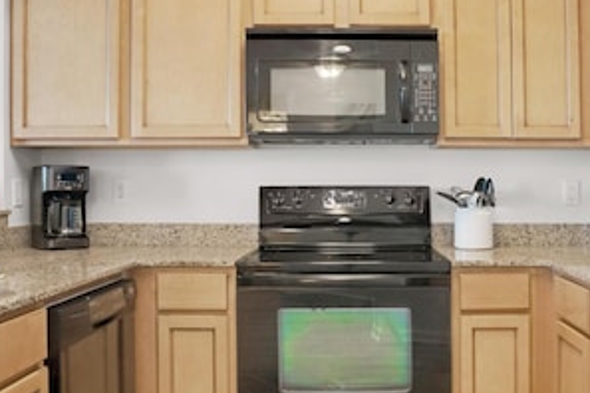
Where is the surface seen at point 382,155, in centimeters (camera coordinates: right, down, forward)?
(40, -18, 292)

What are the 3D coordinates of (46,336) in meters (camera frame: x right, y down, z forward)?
(-0.64, 0.36, 1.74)

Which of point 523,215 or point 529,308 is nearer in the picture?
point 529,308

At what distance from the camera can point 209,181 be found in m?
3.02

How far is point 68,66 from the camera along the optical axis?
2.77 metres

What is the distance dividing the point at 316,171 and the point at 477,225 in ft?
2.51

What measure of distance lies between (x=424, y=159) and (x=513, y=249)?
0.56 m

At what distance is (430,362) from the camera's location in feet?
7.52

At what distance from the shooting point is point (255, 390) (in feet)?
7.74

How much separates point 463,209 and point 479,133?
32 centimetres

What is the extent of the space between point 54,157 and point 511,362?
7.17ft

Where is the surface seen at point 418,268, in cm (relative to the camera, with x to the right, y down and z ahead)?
(45, 27, 232)

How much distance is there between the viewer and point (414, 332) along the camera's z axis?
7.55 ft

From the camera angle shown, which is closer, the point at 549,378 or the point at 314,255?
the point at 549,378

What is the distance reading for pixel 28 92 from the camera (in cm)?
278

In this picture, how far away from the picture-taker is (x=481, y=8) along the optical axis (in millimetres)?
2621

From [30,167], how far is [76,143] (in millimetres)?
331

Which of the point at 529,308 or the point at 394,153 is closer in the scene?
the point at 529,308

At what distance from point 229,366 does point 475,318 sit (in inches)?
36.7

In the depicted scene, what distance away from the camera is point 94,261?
7.80 ft

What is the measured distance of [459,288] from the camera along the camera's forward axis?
92.0 inches
